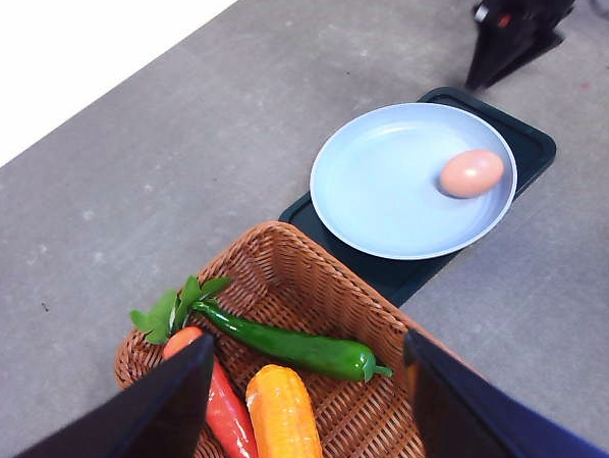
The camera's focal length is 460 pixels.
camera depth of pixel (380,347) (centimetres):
37.8
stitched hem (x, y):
Not in view
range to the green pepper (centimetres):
39.0
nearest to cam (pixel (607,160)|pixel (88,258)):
pixel (607,160)
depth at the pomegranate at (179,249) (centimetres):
Not in this picture
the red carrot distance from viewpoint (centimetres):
36.8
